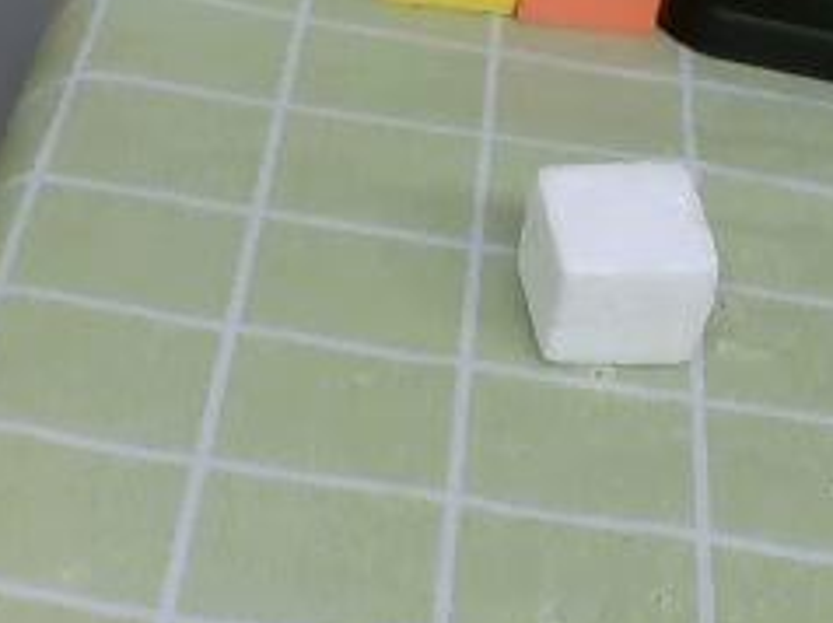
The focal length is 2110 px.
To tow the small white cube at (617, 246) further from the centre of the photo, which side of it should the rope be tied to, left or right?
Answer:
Right.
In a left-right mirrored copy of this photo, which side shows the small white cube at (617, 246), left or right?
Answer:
Left.
